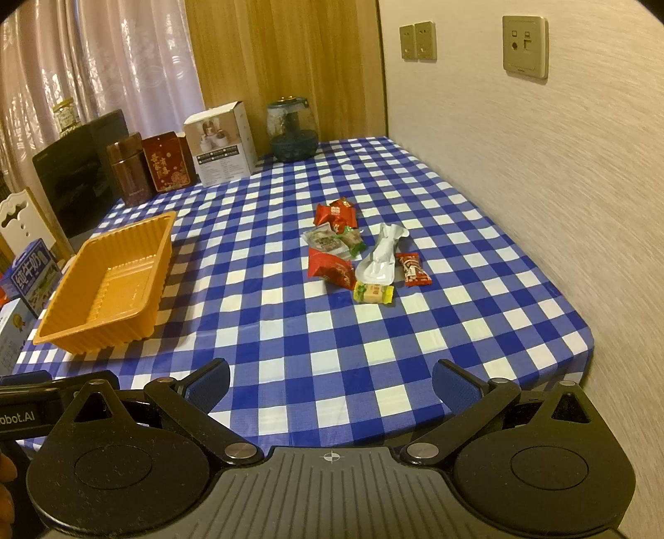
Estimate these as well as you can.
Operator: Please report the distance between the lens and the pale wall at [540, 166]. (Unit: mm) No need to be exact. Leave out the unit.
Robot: 314
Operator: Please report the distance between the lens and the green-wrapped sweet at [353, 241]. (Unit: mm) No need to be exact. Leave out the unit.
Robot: 421
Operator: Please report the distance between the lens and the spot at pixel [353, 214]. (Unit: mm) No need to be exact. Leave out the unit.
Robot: 495
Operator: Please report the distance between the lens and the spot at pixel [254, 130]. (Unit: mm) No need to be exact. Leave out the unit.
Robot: 774
